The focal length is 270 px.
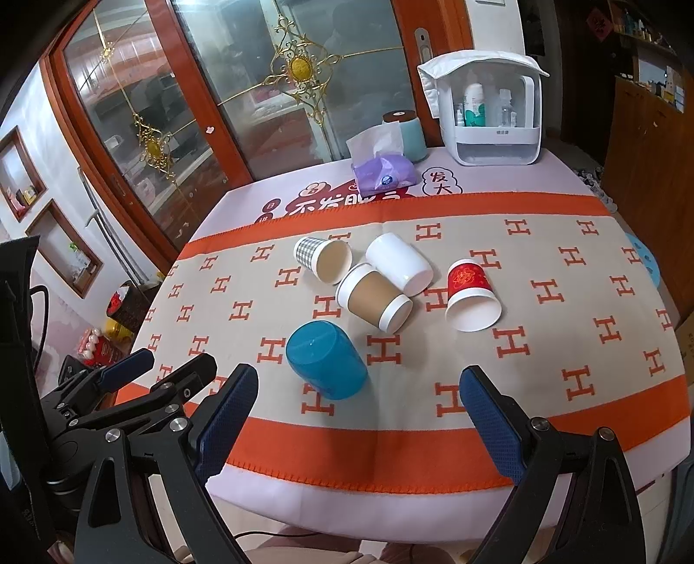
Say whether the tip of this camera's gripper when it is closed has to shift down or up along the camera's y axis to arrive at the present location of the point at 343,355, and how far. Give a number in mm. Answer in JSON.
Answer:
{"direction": "down", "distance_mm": 23}

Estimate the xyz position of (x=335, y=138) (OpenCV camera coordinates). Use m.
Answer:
(-0.073, -0.527, 0.762)

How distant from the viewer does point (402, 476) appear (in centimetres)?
25.2

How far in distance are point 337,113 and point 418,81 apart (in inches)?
10.75

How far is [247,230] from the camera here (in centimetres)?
64.5

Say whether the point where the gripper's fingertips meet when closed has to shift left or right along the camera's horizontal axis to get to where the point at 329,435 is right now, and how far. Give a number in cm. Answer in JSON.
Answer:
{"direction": "left", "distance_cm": 3.6}

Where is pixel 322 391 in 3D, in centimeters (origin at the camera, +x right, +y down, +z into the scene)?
(-4.3, 11.4, 31.0)

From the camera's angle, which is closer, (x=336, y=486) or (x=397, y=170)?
(x=336, y=486)

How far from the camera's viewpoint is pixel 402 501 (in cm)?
23.3

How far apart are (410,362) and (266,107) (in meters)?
0.85

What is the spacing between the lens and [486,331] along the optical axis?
1.095 feet

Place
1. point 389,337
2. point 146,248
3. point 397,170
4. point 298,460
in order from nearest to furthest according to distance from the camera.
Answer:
point 298,460 → point 389,337 → point 397,170 → point 146,248

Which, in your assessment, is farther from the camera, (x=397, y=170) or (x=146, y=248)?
(x=146, y=248)

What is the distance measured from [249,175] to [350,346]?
2.793 ft

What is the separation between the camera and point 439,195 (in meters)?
0.54

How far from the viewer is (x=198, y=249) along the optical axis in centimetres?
66.5

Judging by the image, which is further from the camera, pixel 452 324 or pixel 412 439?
pixel 452 324

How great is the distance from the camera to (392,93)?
62.6 centimetres

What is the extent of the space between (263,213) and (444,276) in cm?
52.2

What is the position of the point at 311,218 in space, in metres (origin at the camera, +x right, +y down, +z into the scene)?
(-0.109, -0.186, 0.595)

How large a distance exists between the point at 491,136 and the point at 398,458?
0.68 m

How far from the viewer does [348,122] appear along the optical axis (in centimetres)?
71.6

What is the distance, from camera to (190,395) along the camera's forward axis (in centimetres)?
12.3

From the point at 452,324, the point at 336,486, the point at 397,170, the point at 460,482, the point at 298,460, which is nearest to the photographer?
the point at 460,482

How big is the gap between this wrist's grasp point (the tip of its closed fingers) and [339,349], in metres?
0.14

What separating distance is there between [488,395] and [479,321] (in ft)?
0.87

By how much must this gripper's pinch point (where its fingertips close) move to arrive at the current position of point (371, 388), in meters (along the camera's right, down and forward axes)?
(0.016, 0.079, 0.200)
